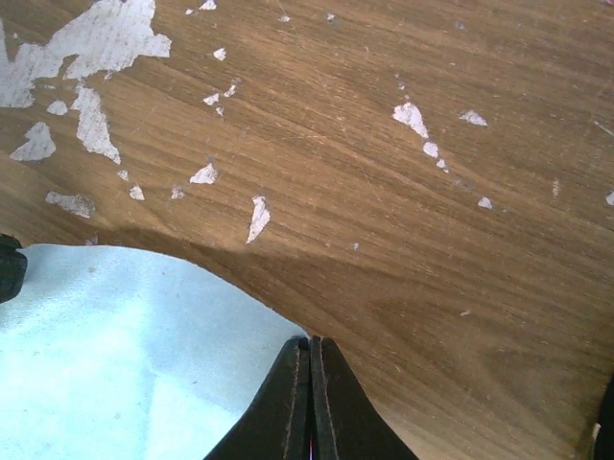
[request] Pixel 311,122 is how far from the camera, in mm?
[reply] I'd estimate 123mm.
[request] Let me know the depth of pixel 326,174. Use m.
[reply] I'd say 0.121m.
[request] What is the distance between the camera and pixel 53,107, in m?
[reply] The camera is 0.135m from pixel 53,107.
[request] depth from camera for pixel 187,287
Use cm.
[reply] The camera is 11.6cm from pixel 187,287.
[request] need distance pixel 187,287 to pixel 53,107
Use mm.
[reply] Around 85mm.
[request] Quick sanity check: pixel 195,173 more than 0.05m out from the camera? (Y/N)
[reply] Y
